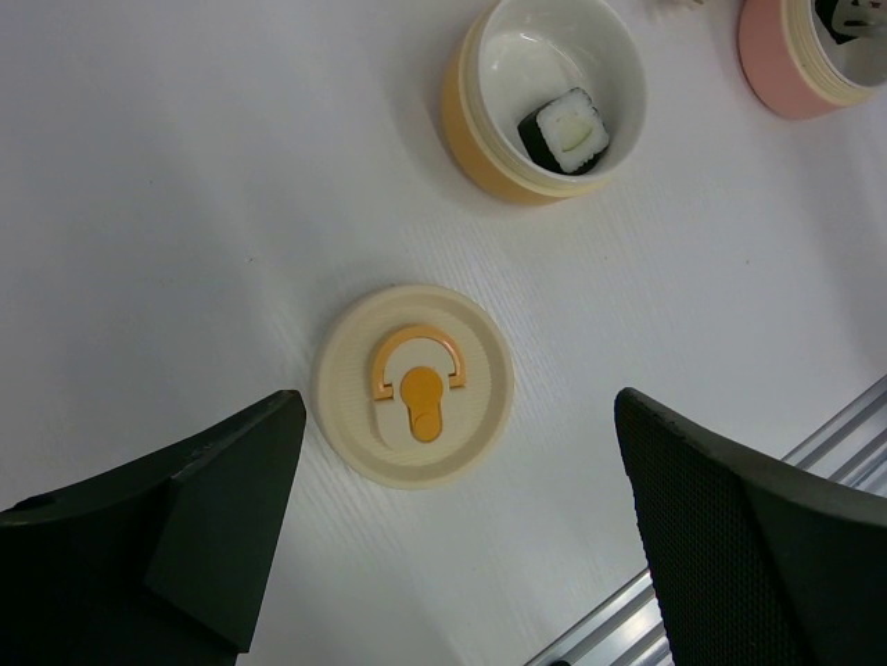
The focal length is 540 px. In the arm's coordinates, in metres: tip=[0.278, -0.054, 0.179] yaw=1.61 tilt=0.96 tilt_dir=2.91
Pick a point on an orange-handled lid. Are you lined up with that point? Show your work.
Orange-handled lid: at (412, 403)
Where the gripper would land if it went straight down: (359, 379)
Error right in the image ≈ 0.029 m
Error up in the image ≈ -0.013 m
Image right, in the arm's axes = (cos(yaw), sin(yaw)) = (cos(1.61), sin(1.61)) = (-0.039, 0.999)
Image up, in the arm's axes = (-sin(yaw), cos(yaw)) = (-0.999, -0.039)
Move = error right * image right + error up * image up = 0.029 * (-0.039, 0.999) + (-0.013) * (-0.999, -0.039) = (0.012, 0.029) m
New position = tip + move = (0.278, -0.054) + (0.012, 0.029) = (0.290, -0.025) m
Length of the move = sqrt(0.012^2 + 0.029^2) = 0.031 m
Lined up (within 0.02 m)? 0.031 >= 0.02, so no
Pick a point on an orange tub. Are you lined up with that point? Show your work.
Orange tub: at (478, 118)
Where the gripper would land if it went straight down: (359, 379)
Error right in the image ≈ 0.055 m
Error up in the image ≈ 0.136 m
Image right, in the arm's axes = (cos(yaw), sin(yaw)) = (cos(1.61), sin(1.61)) = (-0.039, 0.999)
Image up, in the arm's axes = (-sin(yaw), cos(yaw)) = (-0.999, -0.039)
Move = error right * image right + error up * image up = 0.055 * (-0.039, 0.999) + 0.136 * (-0.999, -0.039) = (-0.138, 0.050) m
New position = tip + move = (0.278, -0.054) + (-0.138, 0.050) = (0.140, -0.004) m
Length of the move = sqrt((-0.138)^2 + 0.050^2) = 0.147 m
Lined up (within 0.02 m)? 0.147 >= 0.02, so no
